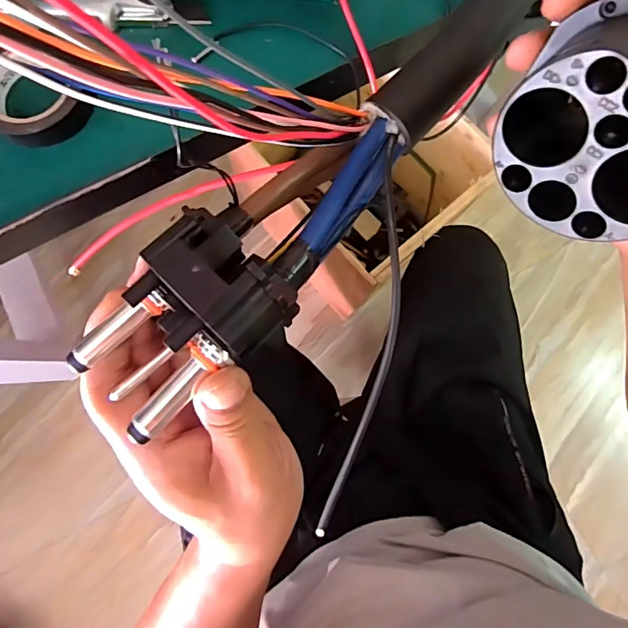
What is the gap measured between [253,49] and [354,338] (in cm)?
85.1

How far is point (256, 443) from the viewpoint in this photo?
0.204m

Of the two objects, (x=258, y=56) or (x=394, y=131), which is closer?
(x=394, y=131)

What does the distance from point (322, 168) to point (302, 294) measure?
89.2cm

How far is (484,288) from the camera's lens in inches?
23.69

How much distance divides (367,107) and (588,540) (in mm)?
1169

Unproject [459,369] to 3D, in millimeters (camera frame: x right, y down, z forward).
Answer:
(158, 55, 513)

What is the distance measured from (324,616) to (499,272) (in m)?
0.460

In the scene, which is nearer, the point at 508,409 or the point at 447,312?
the point at 508,409

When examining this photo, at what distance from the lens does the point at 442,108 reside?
21.0cm

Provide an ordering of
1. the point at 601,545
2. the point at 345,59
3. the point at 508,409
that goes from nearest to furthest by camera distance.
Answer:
the point at 345,59, the point at 508,409, the point at 601,545

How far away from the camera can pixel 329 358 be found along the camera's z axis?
1105mm

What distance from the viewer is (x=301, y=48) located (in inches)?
11.21

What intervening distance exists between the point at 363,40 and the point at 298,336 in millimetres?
837

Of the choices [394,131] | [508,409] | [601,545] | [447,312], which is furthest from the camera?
[601,545]

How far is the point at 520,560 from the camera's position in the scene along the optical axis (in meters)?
0.359

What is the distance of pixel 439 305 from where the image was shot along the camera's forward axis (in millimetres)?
592

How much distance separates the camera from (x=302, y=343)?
1.087 m

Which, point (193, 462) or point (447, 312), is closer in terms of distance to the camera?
point (193, 462)

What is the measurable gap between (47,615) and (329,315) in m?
0.837

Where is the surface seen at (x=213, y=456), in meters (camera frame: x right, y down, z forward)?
(-0.043, 0.059, 0.209)

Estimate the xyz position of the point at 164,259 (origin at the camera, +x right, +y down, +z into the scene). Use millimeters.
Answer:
(-54, -20, 166)

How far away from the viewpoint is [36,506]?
106.9cm
